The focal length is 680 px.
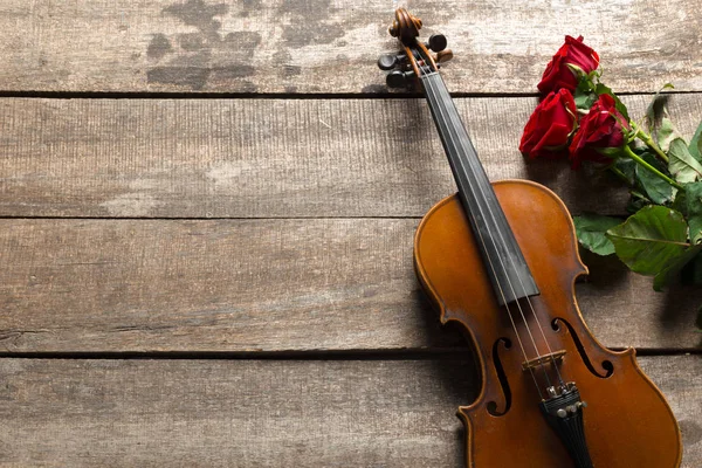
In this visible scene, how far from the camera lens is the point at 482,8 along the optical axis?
1.23 meters

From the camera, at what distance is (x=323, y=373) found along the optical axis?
1.06m

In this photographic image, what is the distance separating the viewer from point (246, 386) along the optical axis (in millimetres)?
1054

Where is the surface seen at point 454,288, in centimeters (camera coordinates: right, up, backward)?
(15, -8, -95)

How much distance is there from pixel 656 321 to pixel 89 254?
3.03 feet

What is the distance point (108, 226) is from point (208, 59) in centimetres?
34

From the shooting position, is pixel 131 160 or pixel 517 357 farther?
pixel 131 160

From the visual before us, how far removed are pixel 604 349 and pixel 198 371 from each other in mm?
600

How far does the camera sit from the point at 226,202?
113cm

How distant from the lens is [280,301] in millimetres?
1085

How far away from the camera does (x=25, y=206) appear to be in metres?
1.13

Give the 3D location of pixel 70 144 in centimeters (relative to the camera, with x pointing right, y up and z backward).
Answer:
(-48, 15, -115)

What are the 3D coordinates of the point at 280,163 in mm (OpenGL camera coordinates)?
(-119, 119, -1144)

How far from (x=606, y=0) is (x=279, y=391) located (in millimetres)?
907

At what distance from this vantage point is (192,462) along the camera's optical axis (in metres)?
1.03

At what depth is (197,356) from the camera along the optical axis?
1.07 metres

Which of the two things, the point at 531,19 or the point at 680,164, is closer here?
the point at 680,164

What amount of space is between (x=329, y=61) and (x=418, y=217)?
1.06 ft

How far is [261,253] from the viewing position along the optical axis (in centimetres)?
111

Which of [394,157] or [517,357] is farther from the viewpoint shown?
[394,157]

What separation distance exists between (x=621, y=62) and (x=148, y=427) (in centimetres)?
101
